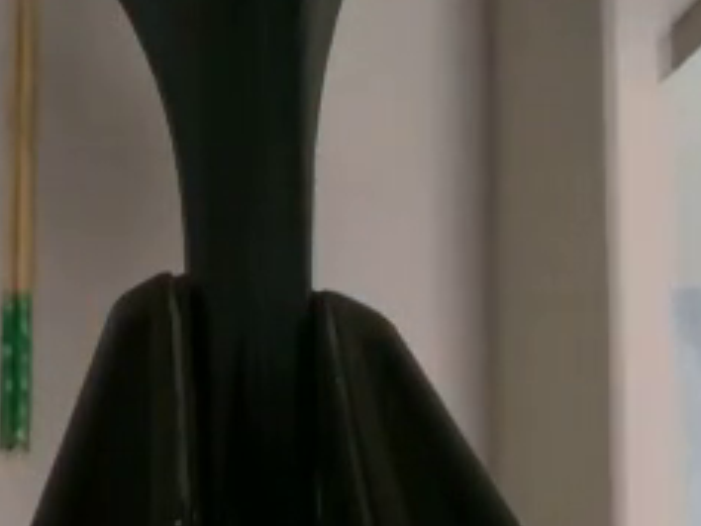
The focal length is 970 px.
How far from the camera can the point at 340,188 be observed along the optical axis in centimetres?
48.0

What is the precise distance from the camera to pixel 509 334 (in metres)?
0.44

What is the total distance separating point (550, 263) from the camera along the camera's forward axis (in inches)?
15.93

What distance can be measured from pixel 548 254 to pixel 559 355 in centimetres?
4.3

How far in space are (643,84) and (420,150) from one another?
5.84 inches

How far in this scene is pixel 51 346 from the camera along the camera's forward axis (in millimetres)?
442

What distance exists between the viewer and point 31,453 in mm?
429

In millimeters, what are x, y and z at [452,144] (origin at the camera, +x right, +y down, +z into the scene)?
(47, -57, 498)

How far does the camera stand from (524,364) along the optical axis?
1.393 ft

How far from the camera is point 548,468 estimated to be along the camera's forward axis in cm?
39.1

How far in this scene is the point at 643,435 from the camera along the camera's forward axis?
345 millimetres

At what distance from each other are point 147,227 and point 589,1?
0.21 metres

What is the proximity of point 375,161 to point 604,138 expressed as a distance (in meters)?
0.14

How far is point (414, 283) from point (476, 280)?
0.03 metres

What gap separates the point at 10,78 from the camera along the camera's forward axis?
466 millimetres

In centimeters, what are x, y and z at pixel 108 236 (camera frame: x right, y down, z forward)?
(-11.7, -1.3, 45.7)

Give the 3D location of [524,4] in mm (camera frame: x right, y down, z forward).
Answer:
(72, -111, 448)
